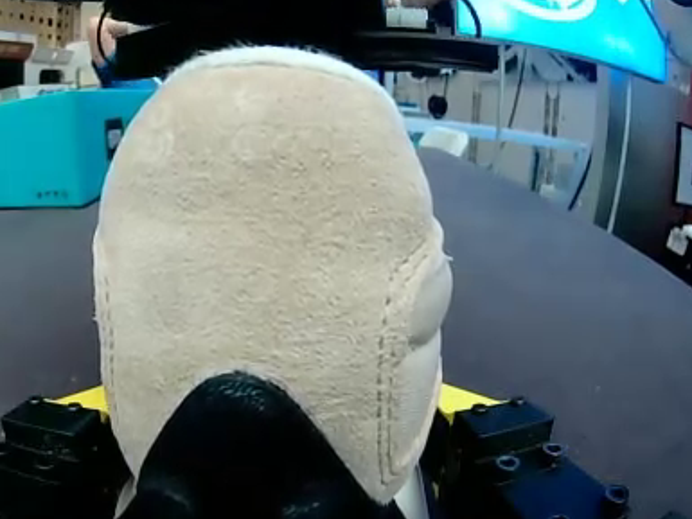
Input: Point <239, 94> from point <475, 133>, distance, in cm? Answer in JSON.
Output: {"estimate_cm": 232.1}
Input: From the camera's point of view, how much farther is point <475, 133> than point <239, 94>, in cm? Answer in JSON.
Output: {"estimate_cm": 205.5}
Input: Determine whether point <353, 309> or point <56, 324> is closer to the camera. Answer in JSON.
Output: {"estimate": "point <353, 309>"}
